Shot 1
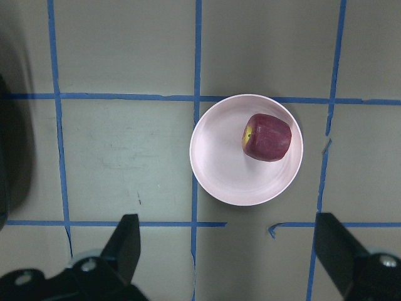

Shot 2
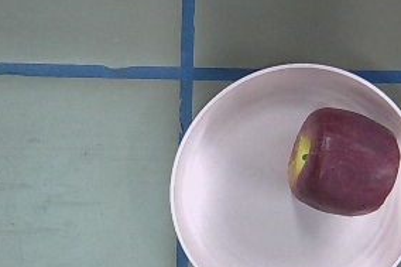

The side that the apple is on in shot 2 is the right.
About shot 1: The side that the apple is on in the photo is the right.
